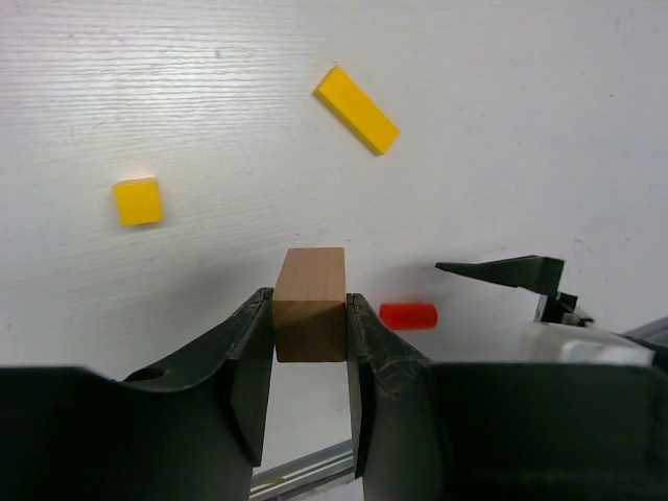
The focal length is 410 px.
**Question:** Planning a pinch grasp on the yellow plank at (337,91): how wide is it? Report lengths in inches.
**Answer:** Approx. 1.1 inches.

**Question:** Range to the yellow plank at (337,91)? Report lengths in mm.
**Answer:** Approx. 315 millimeters.

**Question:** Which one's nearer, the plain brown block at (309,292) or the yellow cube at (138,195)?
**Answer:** The plain brown block.

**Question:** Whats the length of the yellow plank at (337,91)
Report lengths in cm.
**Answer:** Approx. 7.5 centimeters.

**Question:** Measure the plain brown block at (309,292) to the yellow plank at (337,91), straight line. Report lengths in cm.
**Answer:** Approx. 22.7 centimeters.

